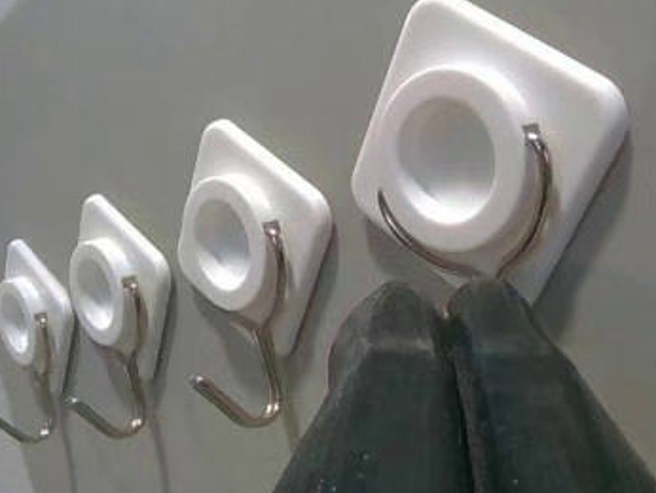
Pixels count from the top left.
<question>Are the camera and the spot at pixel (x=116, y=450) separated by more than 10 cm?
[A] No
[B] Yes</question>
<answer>B</answer>
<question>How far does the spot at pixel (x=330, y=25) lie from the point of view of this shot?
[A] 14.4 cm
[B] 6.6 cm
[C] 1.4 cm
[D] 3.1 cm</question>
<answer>A</answer>
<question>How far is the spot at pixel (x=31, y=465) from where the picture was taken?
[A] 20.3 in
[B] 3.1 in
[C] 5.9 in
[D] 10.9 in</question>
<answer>D</answer>
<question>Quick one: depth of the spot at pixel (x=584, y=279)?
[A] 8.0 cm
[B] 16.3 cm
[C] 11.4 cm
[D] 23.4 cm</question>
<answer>C</answer>
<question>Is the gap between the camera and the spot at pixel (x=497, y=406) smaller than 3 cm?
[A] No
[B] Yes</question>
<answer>A</answer>
